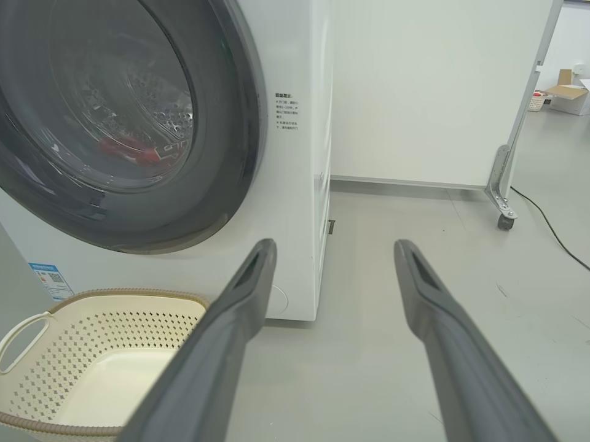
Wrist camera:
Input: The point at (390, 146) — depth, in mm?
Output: 972 mm
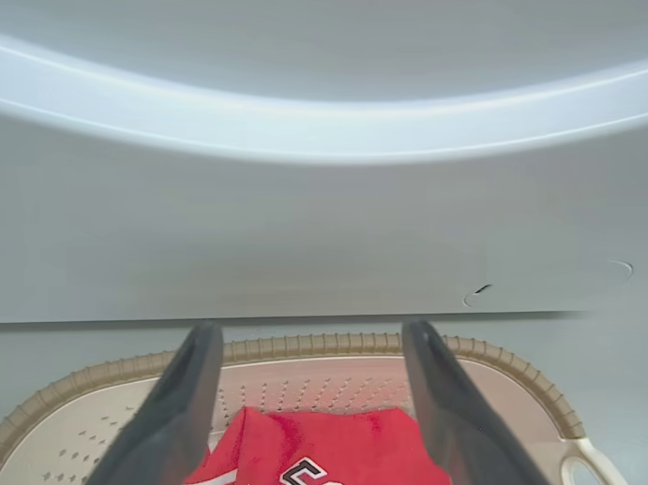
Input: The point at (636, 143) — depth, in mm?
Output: 176 mm
